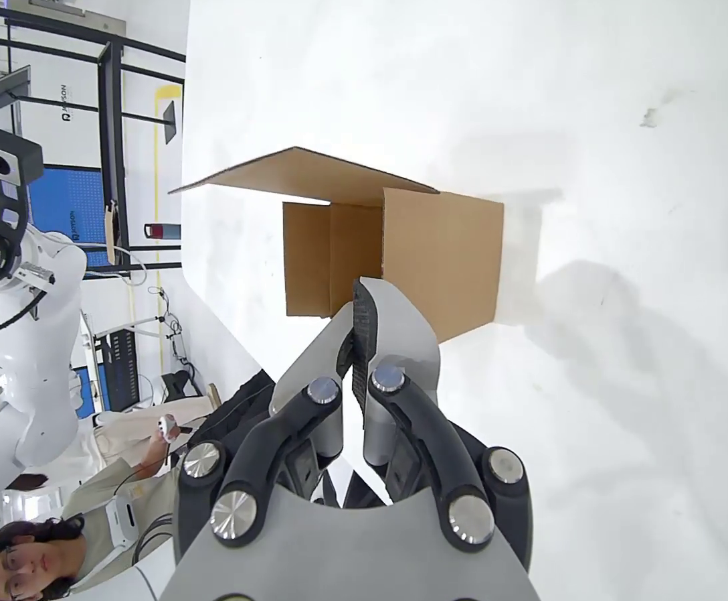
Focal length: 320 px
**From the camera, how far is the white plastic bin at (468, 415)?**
No white plastic bin visible.

**need distance the surface at (573, 155) to the surface at (385, 54)**
7.0 inches.

**Measure the straight-line distance from the surface at (619, 340) to the white table at (626, 151).**
3.9 inches.

**Give a pixel on a carton, and its distance along the optical axis in inches.**
(442, 264), 6.7 inches

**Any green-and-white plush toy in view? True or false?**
False.

